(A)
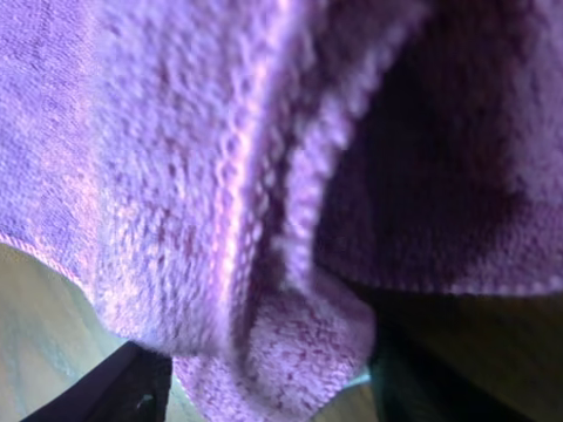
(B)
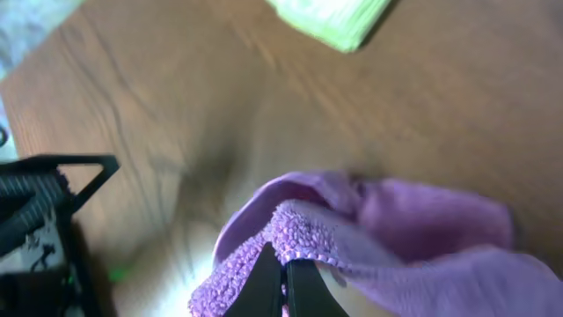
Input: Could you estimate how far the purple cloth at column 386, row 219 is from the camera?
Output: 11.1 inches
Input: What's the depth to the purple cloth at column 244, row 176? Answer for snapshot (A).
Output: 2.3 inches
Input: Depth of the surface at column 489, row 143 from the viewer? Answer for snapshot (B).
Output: 11.1 inches
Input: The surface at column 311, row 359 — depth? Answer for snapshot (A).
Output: 3.1 inches
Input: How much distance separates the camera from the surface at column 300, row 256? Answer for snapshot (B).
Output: 3.3 inches
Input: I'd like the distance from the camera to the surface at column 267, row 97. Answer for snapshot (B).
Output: 15.1 inches
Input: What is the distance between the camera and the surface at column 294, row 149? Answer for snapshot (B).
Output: 13.7 inches
